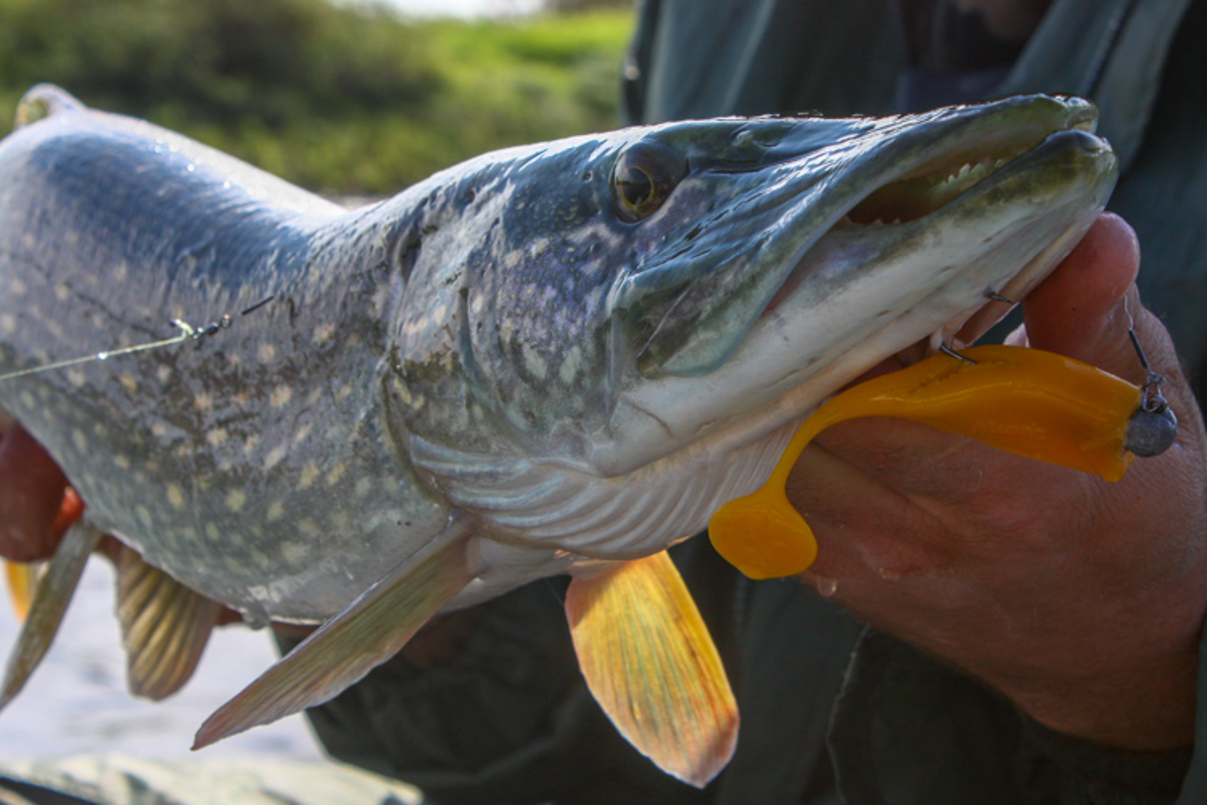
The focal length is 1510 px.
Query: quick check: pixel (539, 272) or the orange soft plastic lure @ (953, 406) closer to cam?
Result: orange soft plastic lure @ (953, 406)
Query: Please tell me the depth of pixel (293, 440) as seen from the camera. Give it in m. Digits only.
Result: 0.520
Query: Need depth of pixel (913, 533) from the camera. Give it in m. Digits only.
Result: 0.434
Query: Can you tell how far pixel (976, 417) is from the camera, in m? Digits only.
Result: 0.365
